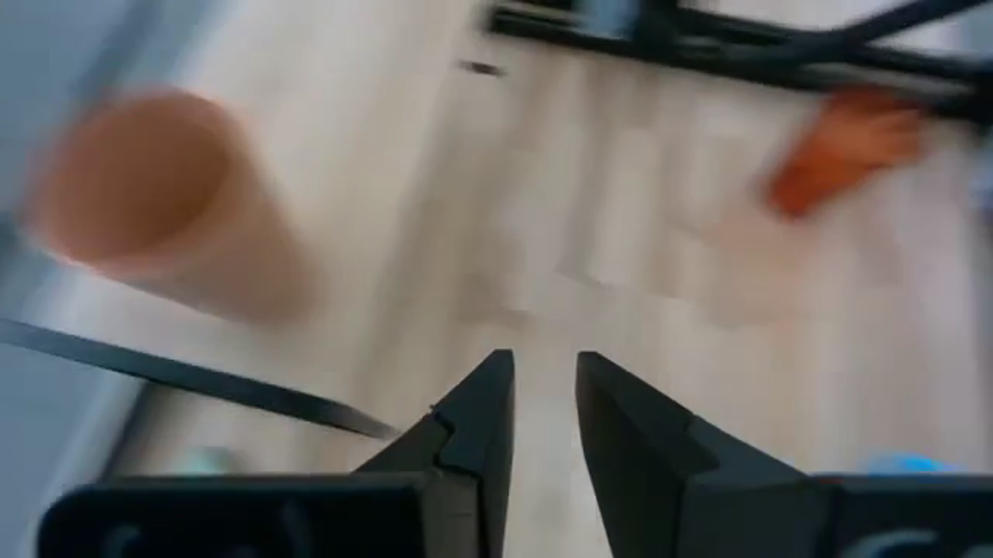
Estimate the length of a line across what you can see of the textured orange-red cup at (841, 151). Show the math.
Real size ≈ 7.4 cm
Opposite edges: (820, 110), (858, 183)
Size in the image = √((858 − 820)² + (183 − 110)²) = 82 px
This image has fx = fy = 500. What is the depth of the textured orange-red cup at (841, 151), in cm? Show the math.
Depth = focal length × real size / size in the image = 500 × 7.4 / 82 = 45.1 cm
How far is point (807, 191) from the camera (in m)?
0.475
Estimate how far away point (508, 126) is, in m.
0.538
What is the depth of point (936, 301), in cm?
48.2
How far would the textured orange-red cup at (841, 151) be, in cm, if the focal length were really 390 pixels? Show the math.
Depth = focal length × real size / size in the image = 390 × 7.4 / 82 = 35.2 cm
